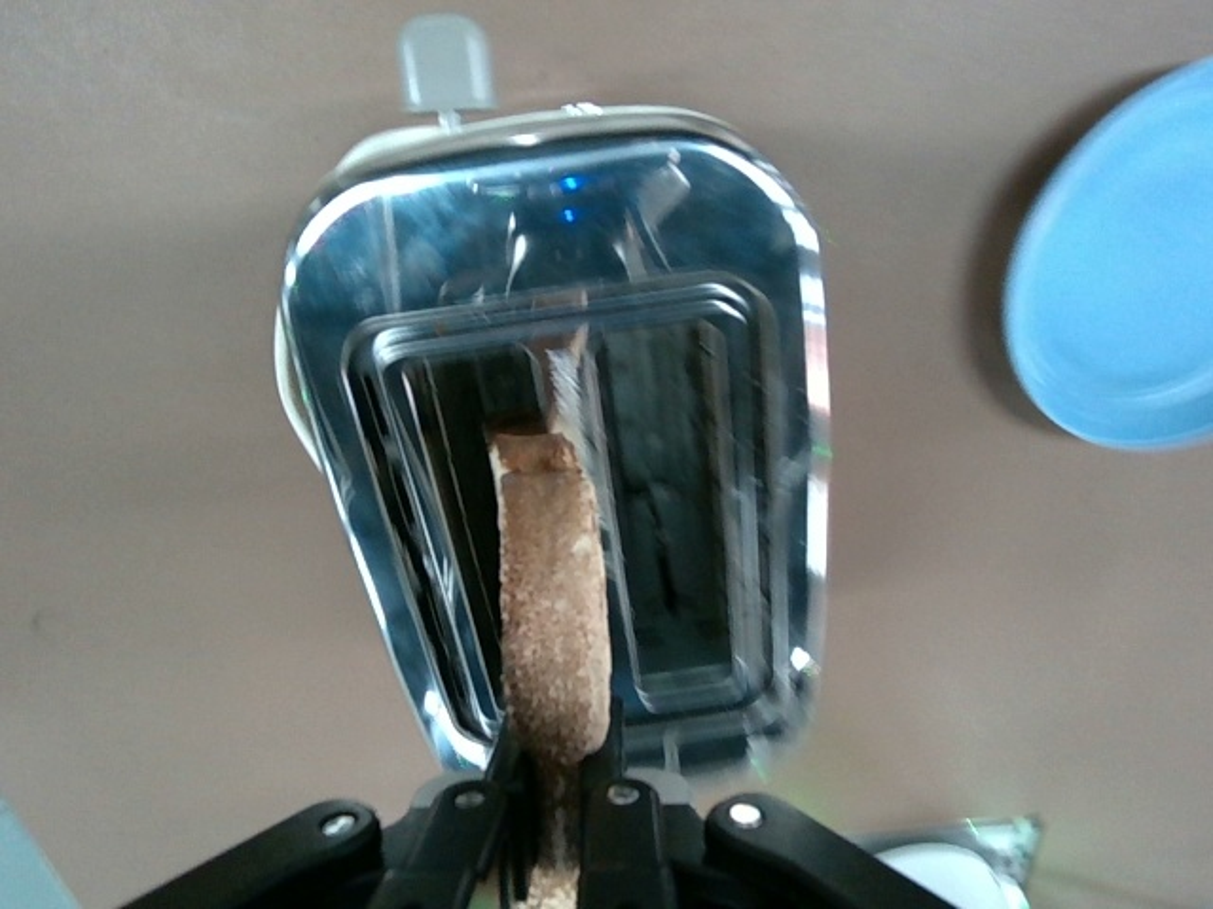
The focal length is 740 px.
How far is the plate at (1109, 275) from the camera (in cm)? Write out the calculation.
Actual size ≈ 17.6 cm
Edge pixels: (1108, 116), (1108, 444)
Apparent size = 444 - 116 = 328 px
Depth = focal length · actual size / apparent size = 740 · 17.6 / 328 = 39.7 cm
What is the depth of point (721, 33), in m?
0.329
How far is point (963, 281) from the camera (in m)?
0.387
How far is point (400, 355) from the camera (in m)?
0.199
